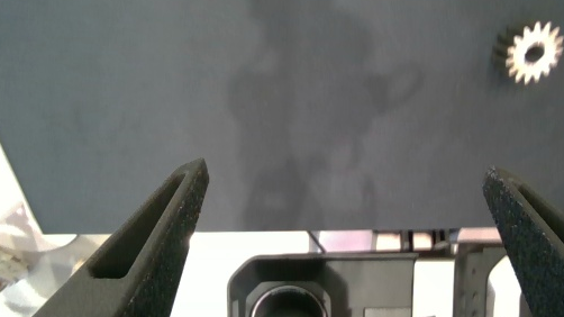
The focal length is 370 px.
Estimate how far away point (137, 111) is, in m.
0.309
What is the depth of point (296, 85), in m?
0.303
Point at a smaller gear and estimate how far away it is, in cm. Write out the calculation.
Position in the image: (529, 48)
Opposite edges: (522, 27), (537, 81)
Apparent size = √((537 − 522)² + (81 − 27)²) = 56 px
Physical size ≈ 4.3 cm
Depth = focal length × physical size ÷ apparent size = 370 × 4.3 ÷ 56 = 28.4 cm
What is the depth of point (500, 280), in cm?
48.2
